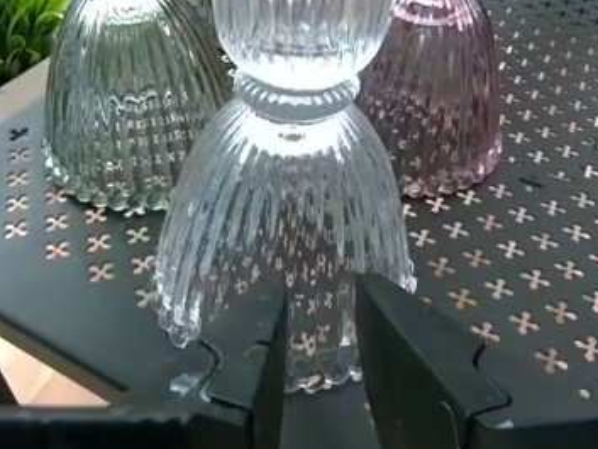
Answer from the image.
I need to move sideways to line up with the black perforated metal rack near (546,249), and the move is 0.067 meters right.
Looking down the gripper's axis, the fingertips are behind the black perforated metal rack by 0.047 meters.
